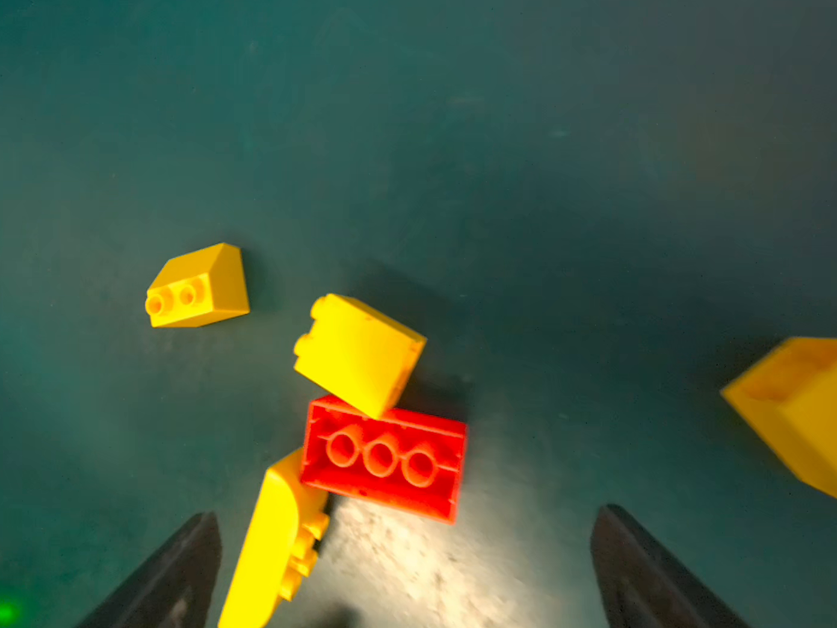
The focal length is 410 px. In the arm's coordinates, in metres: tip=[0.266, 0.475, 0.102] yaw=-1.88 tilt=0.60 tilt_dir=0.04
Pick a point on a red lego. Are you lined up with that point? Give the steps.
Red lego: pixel (394, 461)
Where the gripper would land if it went straight down: (419, 465)
Gap right in the picture ≈ -0.009 m
Gap up in the picture ≈ 0.000 m
Picture right, in the arm's axes = (cos(yaw), sin(yaw)) = (cos(-1.88), sin(-1.88)) = (-0.304, -0.953)
Picture up, in the arm's axes = (-sin(yaw), cos(yaw)) = (0.953, -0.304)
Move = gap right × picture right + gap up × picture up = -0.009 × (-0.304, -0.953) + 0.000 × (0.953, -0.304) = (0.003, 0.009) m
New position = tip + move = (0.266, 0.475) + (0.003, 0.009) = (0.269, 0.484) m
Distance to move = √(0.003² + 0.009²) = 0.009 m
Lined up (within 0.02 m)? 0.009 < 0.02, so yes
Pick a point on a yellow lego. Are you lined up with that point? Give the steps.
Yellow lego: pixel (358, 353)
Where the gripper would land if it went straight down: (419, 465)
Gap right in the picture ≈ -0.021 m
Gap up in the picture ≈ 0.037 m
Picture right, in the arm's axes = (cos(yaw), sin(yaw)) = (cos(-1.88), sin(-1.88)) = (-0.304, -0.953)
Picture up, in the arm's axes = (-sin(yaw), cos(yaw)) = (0.953, -0.304)
Move = gap right × picture right + gap up × picture up = -0.021 × (-0.304, -0.953) + 0.037 × (0.953, -0.304) = (0.042, 0.009) m
New position = tip + move = (0.266, 0.475) + (0.042, 0.009) = (0.308, 0.484) m
Distance to move = √(0.042² + 0.009²) = 0.043 m
Lined up (within 0.02 m)? 0.043 ≥ 0.02, so no
